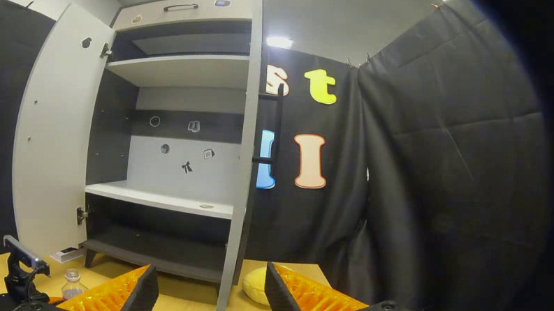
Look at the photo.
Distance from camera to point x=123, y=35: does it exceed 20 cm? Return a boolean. True
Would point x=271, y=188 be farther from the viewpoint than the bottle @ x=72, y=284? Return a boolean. True
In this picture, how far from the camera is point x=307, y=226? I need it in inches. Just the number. 43.6
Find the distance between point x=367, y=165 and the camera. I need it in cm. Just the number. 114.3
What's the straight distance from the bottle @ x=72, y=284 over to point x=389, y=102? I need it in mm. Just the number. 1344
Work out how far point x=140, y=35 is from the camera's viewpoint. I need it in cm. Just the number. 54.3
